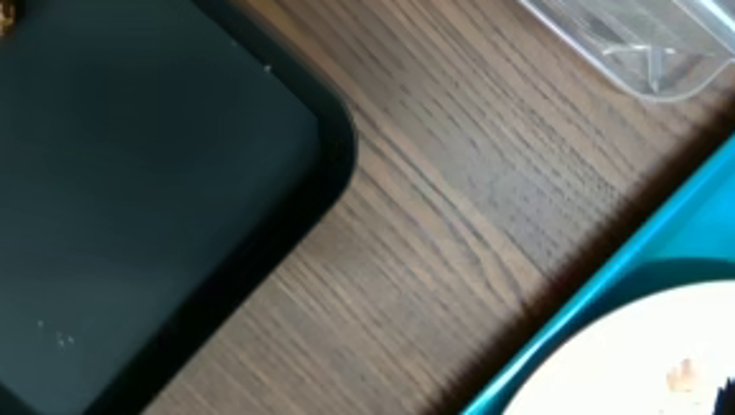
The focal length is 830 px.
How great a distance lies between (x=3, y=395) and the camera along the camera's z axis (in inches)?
11.86

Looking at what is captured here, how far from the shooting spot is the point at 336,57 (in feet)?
0.969

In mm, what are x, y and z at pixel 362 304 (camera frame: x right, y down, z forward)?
(-2, 35, 310)

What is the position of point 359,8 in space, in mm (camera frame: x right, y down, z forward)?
(-3, -72, 294)

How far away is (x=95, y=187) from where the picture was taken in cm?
29.3

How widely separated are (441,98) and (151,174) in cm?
10.8

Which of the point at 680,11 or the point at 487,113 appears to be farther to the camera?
the point at 487,113

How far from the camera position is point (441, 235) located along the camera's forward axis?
309 millimetres

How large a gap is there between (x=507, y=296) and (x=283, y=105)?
4.27 inches

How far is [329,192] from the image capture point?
0.299 meters

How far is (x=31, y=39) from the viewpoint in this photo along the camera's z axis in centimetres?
28.3

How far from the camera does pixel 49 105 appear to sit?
0.287 meters

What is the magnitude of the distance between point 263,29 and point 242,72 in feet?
0.056

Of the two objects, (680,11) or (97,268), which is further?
(97,268)

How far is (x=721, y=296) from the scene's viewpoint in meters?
0.307

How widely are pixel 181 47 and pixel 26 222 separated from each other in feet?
0.276

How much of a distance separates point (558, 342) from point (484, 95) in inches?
3.73

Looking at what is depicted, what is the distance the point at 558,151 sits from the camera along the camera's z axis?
1.010ft

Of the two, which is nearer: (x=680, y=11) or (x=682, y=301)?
(x=680, y=11)

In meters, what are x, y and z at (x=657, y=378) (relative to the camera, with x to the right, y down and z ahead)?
(0.104, 0.061, 0.313)

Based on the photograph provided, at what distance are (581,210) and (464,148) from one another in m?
0.049
